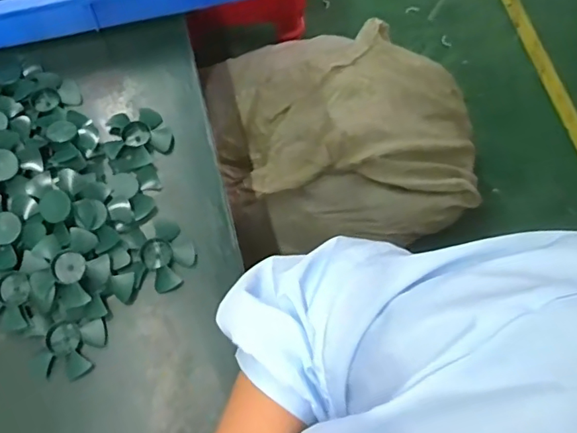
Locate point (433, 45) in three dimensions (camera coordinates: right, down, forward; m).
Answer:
(0.404, -0.482, 1.465)

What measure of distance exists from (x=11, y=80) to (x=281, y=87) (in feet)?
1.900

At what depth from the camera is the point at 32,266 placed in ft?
1.451

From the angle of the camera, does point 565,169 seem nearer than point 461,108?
No

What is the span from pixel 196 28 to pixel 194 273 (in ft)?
3.632

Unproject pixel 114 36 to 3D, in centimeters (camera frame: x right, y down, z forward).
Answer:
(-20.9, -21.6, 58.2)

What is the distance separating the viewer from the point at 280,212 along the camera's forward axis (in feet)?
3.339

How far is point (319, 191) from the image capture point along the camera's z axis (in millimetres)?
977

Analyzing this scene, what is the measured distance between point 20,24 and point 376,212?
67.6 cm

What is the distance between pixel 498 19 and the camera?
4.889ft

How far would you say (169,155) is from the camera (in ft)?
1.736

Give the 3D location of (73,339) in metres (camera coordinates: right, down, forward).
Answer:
(-0.199, 0.114, 0.444)

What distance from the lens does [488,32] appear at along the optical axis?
4.792 feet

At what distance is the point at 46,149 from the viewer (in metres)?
0.491

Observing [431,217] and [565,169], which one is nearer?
[431,217]

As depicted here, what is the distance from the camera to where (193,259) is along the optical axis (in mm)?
484

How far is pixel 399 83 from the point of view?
1.106m

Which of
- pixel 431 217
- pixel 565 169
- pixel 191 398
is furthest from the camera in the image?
pixel 565 169

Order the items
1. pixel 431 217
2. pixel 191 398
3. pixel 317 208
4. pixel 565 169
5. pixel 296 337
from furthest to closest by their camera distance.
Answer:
pixel 565 169 > pixel 431 217 > pixel 317 208 > pixel 191 398 > pixel 296 337

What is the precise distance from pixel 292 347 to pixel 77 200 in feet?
0.857

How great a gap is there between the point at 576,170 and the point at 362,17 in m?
0.699

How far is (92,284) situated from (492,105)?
4.089 ft

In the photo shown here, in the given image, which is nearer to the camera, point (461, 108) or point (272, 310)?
point (272, 310)
